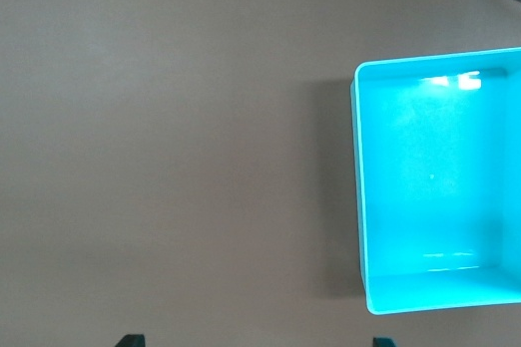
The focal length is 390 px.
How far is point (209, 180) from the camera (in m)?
0.577
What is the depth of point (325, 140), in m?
0.564
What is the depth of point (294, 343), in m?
0.631
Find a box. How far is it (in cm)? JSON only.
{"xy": [455, 178], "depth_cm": 57.4}
